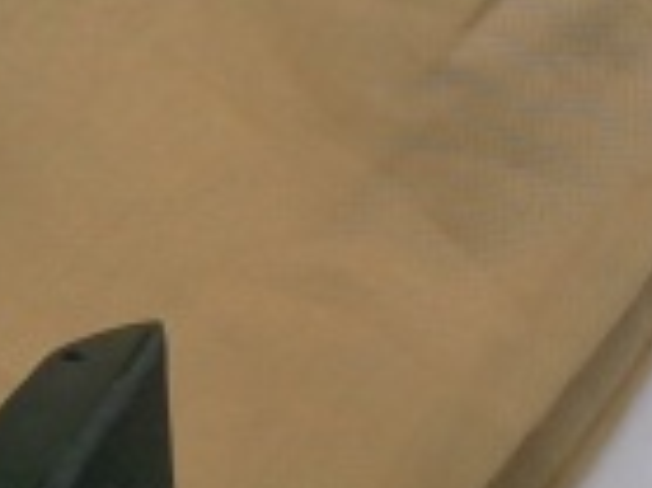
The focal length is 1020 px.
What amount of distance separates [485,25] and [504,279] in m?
0.04

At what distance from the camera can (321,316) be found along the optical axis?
0.16 metres

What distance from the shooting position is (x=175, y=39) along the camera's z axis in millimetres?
190

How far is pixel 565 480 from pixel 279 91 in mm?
82

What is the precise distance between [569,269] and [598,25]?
4.0 centimetres

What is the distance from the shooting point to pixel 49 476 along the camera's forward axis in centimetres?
6.8

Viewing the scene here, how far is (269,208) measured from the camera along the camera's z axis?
0.564 feet

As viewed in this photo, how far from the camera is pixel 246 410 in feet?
0.52

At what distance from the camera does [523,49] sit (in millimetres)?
164

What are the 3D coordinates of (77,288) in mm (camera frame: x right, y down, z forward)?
(-40, 8, 170)

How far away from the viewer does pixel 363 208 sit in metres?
0.17

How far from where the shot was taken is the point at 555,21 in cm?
16.3

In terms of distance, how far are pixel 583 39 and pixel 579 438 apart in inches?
2.49

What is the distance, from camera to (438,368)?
155mm

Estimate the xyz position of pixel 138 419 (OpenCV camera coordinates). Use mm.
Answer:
(-15, 14, 83)

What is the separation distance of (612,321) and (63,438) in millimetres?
101

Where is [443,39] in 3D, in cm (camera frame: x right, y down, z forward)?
(1.9, -3.3, 16.7)

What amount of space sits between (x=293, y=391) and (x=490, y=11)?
0.07 m
